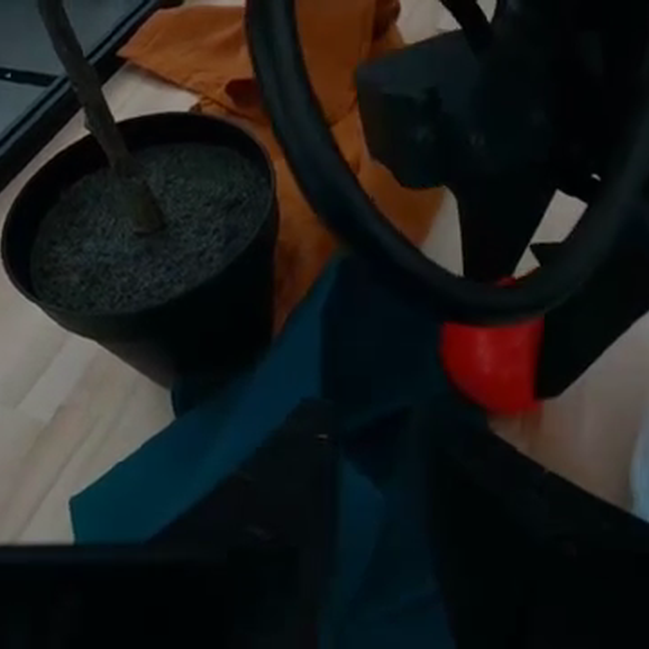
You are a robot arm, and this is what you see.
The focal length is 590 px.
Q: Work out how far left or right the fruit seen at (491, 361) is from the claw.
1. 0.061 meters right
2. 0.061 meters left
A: 1
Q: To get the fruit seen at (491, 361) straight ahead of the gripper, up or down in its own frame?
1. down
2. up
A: 1
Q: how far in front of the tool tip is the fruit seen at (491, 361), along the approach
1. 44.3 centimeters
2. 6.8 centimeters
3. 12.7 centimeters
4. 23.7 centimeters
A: 3
